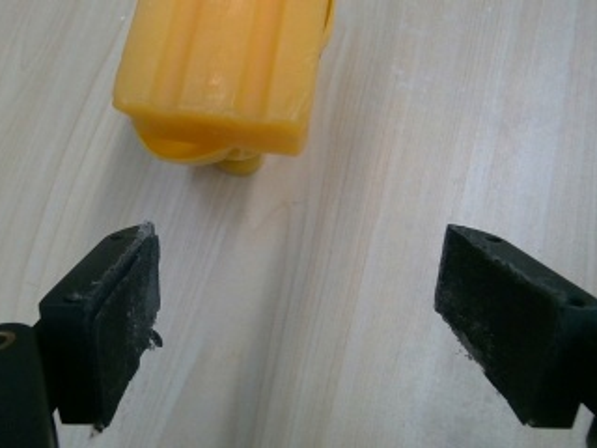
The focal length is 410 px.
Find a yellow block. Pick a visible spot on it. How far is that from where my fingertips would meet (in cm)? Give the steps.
Where the fingertips would meet: at (297, 251), depth: about 11.4 cm
Yellow block: at (226, 70), depth: about 14.1 cm
Ahead = object depth - fingertip depth = 14.1 - 11.4 = 2.7 cm
Right of the fingertips: about -2.2 cm
Down from the fingertips: about -6.1 cm
Distance = sqrt(ahead^2 + right^2 + down^2) = sqrt(2.7^2 + (-2.2)^2 + (-6.1)^2) = 7.0 cm
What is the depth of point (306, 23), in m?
0.143
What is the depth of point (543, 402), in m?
0.069
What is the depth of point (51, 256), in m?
0.224
